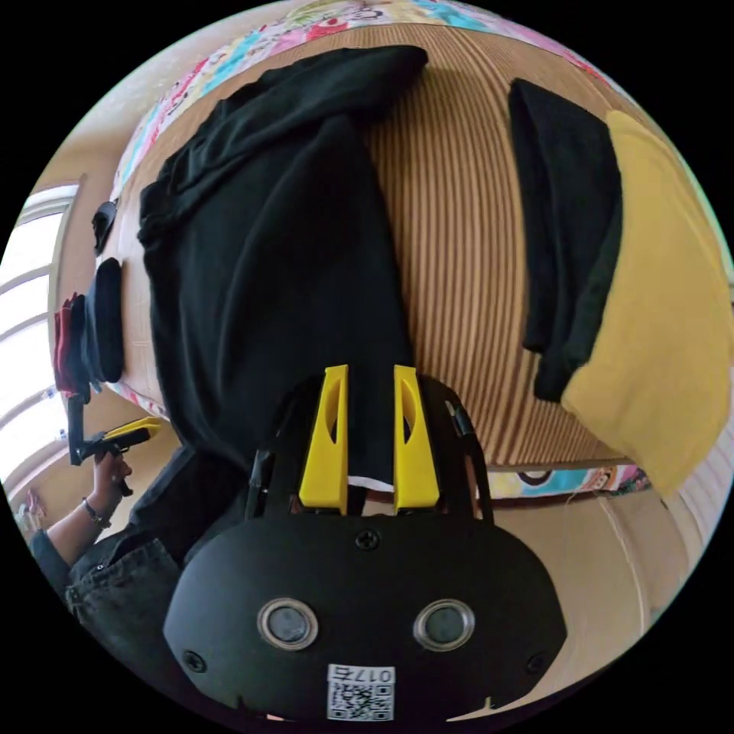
Input: Less than 86 mm from the camera: is that where the point at (470, 398) is? Format: JSON
Output: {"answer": false}
